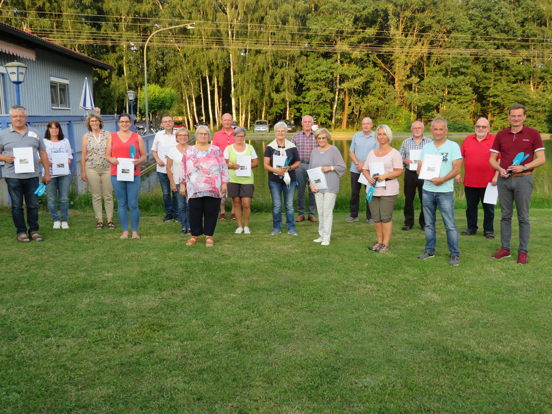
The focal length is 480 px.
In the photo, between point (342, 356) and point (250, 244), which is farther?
point (250, 244)

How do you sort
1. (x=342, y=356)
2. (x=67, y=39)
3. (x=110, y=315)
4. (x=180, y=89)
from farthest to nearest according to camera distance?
1. (x=180, y=89)
2. (x=67, y=39)
3. (x=110, y=315)
4. (x=342, y=356)

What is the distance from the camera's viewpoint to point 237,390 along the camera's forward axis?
10.6 feet

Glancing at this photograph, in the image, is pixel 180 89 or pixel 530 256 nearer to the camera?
pixel 530 256

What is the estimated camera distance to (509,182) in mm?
6117

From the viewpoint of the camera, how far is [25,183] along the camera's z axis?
22.9 feet

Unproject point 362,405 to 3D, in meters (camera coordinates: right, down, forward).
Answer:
(0.56, 1.28, 3.08)

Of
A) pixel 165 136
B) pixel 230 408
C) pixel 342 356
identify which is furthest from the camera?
pixel 165 136

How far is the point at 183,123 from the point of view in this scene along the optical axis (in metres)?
54.0

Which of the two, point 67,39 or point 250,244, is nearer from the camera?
point 250,244

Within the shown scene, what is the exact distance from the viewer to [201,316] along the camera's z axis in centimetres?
440

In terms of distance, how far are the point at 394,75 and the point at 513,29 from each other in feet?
43.5

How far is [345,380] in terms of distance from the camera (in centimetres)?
337

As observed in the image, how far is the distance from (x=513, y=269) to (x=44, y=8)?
138 feet

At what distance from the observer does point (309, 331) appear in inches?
163

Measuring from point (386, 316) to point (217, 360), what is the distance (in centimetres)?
170

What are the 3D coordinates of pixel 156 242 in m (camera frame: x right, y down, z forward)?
(-1.81, 0.53, 7.22)

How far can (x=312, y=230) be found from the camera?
27.3ft

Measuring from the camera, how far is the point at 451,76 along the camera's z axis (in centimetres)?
5316

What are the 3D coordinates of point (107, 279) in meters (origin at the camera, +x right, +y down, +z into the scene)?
(-1.88, 0.81, 5.35)

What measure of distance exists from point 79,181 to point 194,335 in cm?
954

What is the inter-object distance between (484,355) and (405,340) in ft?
1.96

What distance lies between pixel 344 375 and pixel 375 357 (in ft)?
1.24
